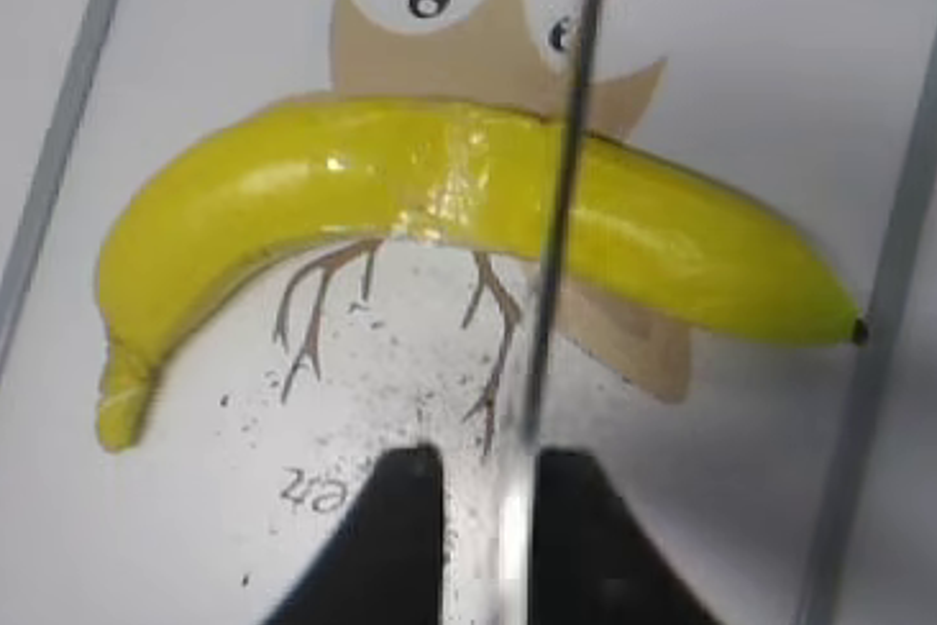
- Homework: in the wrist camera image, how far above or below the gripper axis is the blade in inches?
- It's 5.1 inches down.
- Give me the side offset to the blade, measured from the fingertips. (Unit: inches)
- Looks like 0.2 inches right.
